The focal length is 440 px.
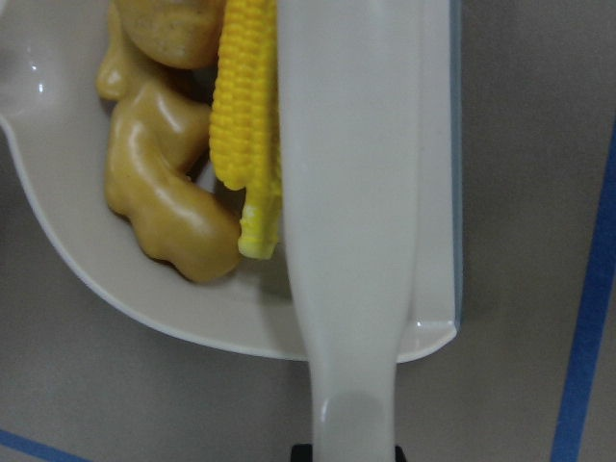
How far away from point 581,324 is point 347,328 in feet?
0.382

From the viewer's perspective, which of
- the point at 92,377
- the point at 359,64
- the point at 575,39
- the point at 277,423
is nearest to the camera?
the point at 359,64

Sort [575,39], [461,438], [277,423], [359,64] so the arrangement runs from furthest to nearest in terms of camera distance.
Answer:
[277,423] → [461,438] → [575,39] → [359,64]

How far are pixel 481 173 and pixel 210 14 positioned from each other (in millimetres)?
125

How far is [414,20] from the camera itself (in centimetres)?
11.5

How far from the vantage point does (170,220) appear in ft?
0.607

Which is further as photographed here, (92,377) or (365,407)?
(92,377)

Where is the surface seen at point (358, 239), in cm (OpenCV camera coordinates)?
(1.3, 0.3, 11.6)

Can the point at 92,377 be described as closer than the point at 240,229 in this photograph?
No

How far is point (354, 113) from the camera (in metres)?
0.111

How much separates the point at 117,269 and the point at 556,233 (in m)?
0.178

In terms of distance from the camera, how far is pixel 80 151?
195mm

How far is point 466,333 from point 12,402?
263mm

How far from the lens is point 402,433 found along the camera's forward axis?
7.98 inches

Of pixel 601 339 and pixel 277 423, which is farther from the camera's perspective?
pixel 277 423

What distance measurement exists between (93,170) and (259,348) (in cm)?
10.8

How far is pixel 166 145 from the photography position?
0.625 ft

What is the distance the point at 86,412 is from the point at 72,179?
0.467 ft

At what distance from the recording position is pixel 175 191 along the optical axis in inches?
7.38

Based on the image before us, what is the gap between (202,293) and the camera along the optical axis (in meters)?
0.198

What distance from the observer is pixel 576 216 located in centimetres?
17.6

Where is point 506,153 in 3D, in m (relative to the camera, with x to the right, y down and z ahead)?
(0.080, -0.031, 0.181)

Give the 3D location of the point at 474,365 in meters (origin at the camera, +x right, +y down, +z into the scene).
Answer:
(0.071, 0.058, 0.191)
